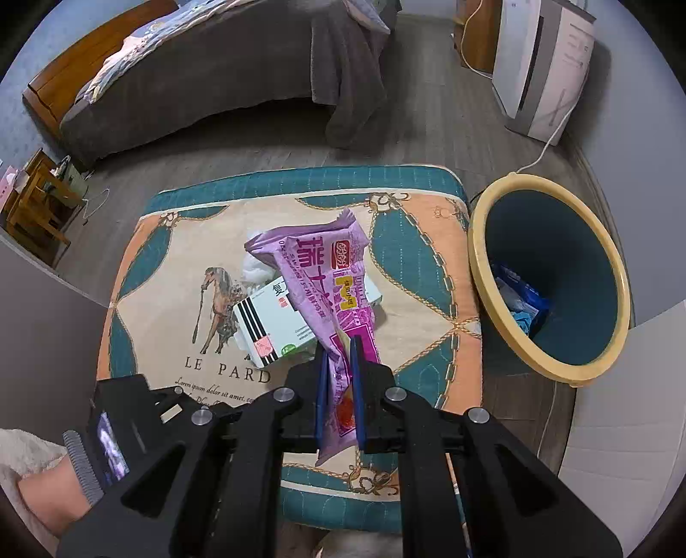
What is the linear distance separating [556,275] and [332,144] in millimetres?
660

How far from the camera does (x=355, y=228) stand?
0.441 feet

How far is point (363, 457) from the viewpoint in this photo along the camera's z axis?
0.193m

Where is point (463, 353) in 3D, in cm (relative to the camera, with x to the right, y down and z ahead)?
(11.5, 6.7, 21.9)

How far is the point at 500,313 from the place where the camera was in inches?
7.76

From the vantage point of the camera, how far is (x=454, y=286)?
9.64 inches

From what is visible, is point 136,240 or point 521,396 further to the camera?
point 521,396

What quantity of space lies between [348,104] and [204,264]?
1.901 feet

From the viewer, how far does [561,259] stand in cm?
30.7

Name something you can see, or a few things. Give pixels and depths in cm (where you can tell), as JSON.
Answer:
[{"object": "white appliance", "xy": [545, 65]}, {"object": "cushion", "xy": [163, 258], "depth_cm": 32.6}, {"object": "grey blanket", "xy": [206, 73], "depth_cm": 55.5}, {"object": "box", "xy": [275, 322], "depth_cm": 22.8}, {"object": "purple snack wrapper", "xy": [326, 275], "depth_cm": 12.5}]

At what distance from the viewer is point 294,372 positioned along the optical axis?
0.093 m

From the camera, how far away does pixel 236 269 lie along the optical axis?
0.301m

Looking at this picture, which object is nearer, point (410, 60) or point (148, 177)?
point (148, 177)

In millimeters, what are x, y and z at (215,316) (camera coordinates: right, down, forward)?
(-144, 41, 280)

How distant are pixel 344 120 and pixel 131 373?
29.73 inches

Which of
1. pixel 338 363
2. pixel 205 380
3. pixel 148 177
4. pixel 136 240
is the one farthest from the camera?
pixel 148 177

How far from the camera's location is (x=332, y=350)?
105 mm

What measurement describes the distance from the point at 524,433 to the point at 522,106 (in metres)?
0.951
